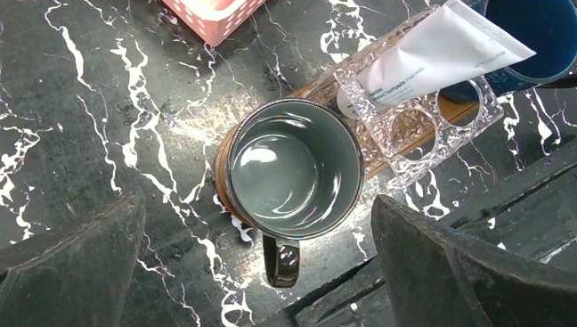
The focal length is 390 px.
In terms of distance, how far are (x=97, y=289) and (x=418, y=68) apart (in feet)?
0.646

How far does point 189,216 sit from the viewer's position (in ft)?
1.107

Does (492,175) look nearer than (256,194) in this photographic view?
No

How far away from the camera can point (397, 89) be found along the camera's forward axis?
0.248 m

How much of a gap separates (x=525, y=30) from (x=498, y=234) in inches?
7.86

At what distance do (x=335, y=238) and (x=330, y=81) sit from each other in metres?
0.152

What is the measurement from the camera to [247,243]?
1.140 feet

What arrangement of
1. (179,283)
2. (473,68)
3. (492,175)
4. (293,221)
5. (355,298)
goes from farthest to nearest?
(492,175) → (355,298) → (179,283) → (293,221) → (473,68)

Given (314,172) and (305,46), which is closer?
(314,172)

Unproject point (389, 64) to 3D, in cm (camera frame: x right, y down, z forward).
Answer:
(6.2, -6.1, 23.9)

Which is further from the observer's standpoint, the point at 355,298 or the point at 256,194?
the point at 355,298

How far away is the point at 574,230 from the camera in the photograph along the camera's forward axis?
0.430 m

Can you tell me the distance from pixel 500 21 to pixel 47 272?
40.4cm

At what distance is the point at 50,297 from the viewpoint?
0.081m

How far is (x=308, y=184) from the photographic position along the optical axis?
0.326 metres

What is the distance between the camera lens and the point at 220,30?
1.029 feet

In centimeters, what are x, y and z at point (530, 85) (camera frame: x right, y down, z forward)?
(18.6, -6.0, 30.5)

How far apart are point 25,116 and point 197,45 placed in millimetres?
161

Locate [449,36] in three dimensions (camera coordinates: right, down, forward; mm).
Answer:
(80, -63, 196)

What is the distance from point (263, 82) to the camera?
0.363 meters

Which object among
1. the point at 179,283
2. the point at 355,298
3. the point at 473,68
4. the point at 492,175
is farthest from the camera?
the point at 492,175

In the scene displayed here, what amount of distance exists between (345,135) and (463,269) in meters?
0.176

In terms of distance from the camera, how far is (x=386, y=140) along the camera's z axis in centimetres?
26.9
